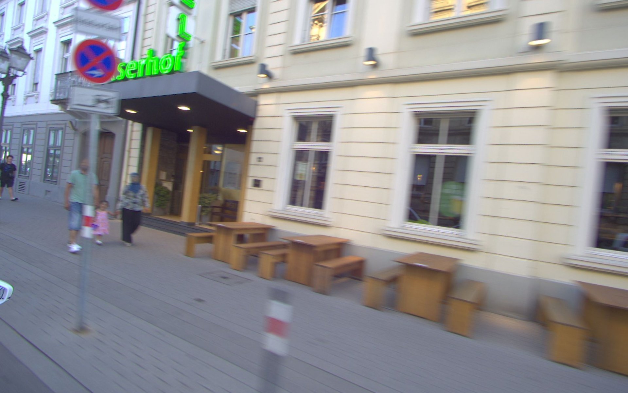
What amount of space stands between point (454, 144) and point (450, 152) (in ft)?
0.54

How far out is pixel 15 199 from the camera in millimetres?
13011

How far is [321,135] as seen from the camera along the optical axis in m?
7.79

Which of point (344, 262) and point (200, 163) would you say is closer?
point (344, 262)

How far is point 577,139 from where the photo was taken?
511 centimetres

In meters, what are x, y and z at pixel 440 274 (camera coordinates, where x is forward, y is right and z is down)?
(4.61, 1.78, 0.95)

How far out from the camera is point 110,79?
3.07 m

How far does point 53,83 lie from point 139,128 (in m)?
7.65

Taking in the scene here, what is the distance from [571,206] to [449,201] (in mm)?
1816

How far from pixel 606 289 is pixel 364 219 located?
3885 mm

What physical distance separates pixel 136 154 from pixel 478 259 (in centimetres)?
1096

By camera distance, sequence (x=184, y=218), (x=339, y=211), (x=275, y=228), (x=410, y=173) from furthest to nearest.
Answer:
1. (x=184, y=218)
2. (x=275, y=228)
3. (x=339, y=211)
4. (x=410, y=173)

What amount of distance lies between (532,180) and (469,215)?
1080mm

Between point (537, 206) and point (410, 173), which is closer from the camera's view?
point (537, 206)

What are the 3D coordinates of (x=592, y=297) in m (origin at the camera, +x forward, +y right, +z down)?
(4.00, 3.44, 1.10)

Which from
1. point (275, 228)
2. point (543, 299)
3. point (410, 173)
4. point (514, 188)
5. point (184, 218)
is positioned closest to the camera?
point (543, 299)

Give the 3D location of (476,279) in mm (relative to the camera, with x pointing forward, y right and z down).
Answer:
(5552, 2760, 1229)

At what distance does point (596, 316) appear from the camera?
4550 millimetres

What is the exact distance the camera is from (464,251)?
18.9 ft

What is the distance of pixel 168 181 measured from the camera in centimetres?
1227

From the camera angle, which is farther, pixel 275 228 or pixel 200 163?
pixel 200 163

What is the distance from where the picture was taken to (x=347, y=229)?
6.88m

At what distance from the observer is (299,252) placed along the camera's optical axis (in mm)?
5851
